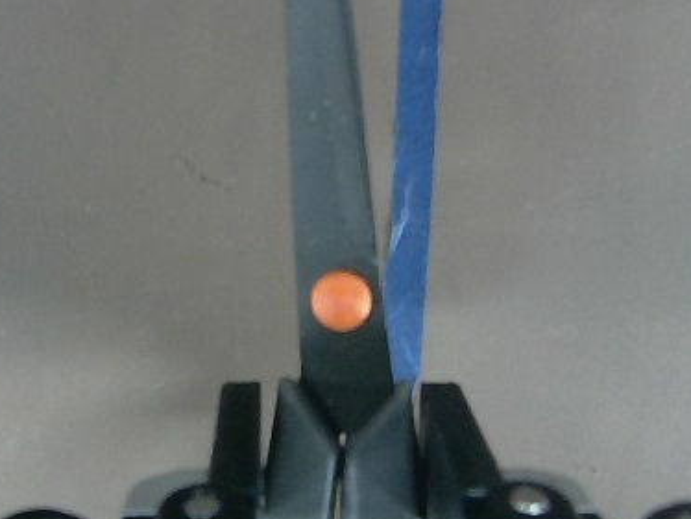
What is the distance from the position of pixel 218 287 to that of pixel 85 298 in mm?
34

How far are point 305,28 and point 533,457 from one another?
142 mm

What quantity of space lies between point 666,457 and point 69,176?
17.2 cm

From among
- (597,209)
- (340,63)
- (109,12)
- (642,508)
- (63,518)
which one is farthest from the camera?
(642,508)

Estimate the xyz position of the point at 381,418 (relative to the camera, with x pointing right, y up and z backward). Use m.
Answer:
(0.006, -0.025, -0.142)

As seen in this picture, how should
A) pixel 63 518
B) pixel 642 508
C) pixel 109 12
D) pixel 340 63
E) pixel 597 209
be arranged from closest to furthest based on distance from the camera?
pixel 63 518, pixel 340 63, pixel 109 12, pixel 597 209, pixel 642 508

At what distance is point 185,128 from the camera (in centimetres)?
20.7

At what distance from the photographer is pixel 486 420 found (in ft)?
0.765

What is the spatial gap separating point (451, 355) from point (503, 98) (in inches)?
2.63

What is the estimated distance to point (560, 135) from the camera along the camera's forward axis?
0.700ft

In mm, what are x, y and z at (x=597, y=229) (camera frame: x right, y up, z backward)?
(63, 8, -221)

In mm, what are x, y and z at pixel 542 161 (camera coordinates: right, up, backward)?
(48, 24, -215)

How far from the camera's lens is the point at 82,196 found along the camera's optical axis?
210 mm

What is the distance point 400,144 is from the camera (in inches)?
8.33

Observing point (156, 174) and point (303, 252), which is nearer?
point (303, 252)

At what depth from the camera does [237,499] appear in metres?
0.111

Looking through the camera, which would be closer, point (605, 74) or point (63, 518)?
point (63, 518)

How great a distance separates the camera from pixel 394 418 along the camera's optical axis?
0.142m

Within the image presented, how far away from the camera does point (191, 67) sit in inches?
7.98

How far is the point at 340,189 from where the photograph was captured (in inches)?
5.60

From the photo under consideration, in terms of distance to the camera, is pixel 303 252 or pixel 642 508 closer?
pixel 303 252
